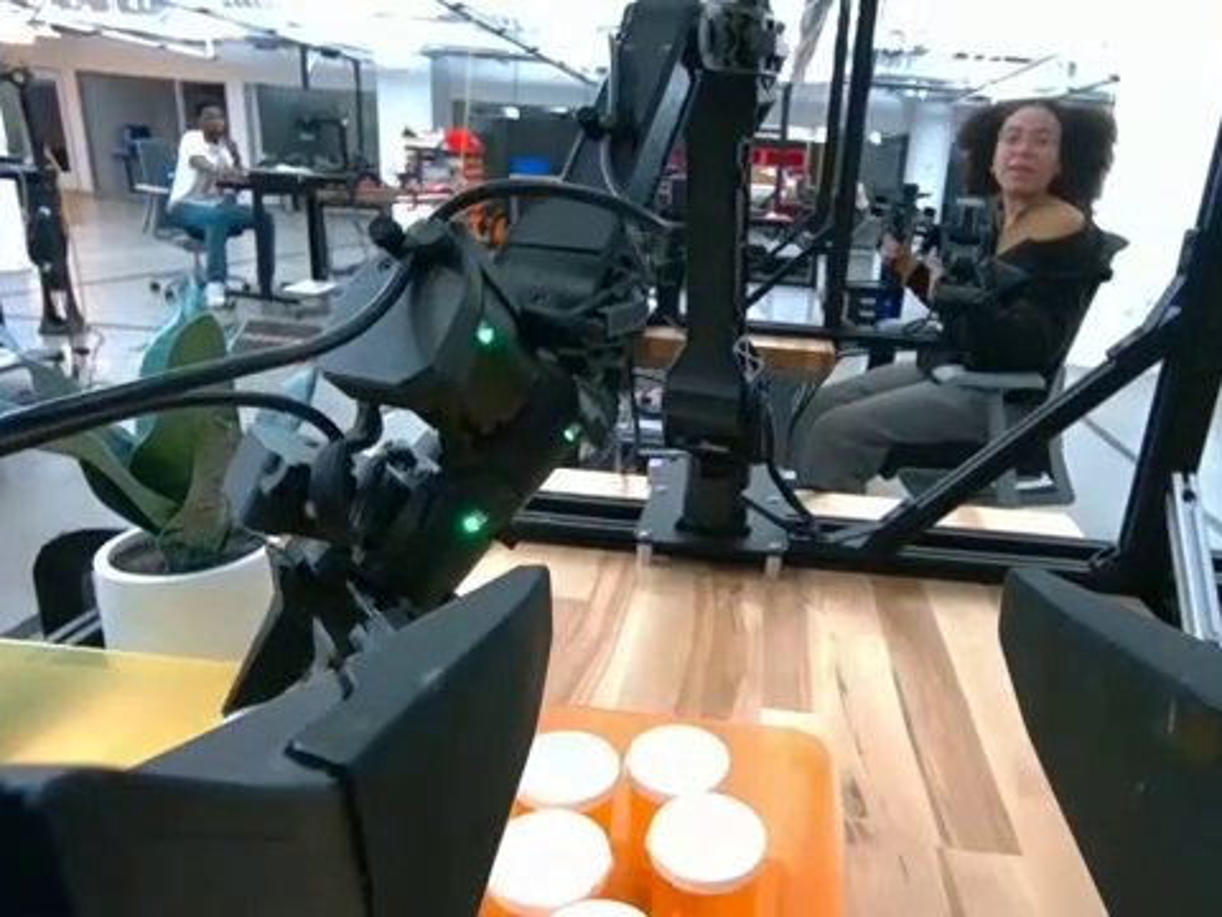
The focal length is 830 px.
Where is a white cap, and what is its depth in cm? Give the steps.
Position in the image: (709, 839)
Opposite edges: (647, 844), (765, 844)
Apparent span = 765 - 647 = 118 px
Physical span ≈ 4.5 cm
Depth = focal length * physical span / apparent span = 830 * 4.5 / 118 = 31.7 cm
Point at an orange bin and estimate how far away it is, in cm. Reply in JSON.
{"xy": [782, 778], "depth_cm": 37.2}
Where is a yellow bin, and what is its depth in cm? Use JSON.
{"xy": [8, 701], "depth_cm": 41.4}
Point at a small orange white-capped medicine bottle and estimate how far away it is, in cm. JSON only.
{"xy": [574, 762], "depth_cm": 35.4}
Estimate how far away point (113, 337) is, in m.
4.093
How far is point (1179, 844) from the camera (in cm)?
7.3
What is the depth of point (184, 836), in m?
0.043
